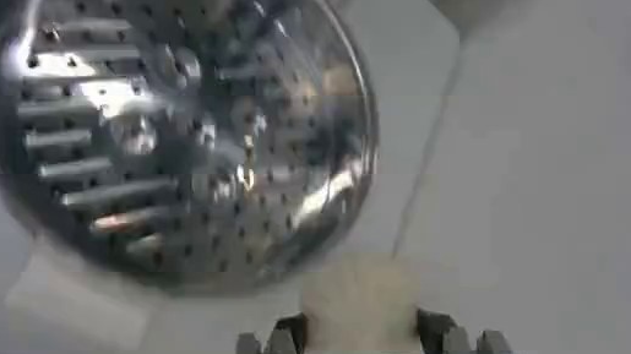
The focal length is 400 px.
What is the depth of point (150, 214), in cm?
32.8
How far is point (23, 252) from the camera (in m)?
0.390
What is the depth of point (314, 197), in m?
0.371
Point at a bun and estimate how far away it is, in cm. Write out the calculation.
Pixel: (359, 311)
Edges: (300, 309), (417, 303)
Apparent size = √((417 - 300)² + (309 - 303)²) = 117 px
True size ≈ 5.8 cm
Distance from the camera = focal length × true size / apparent size = 400 × 5.8 / 117 = 19.8 cm
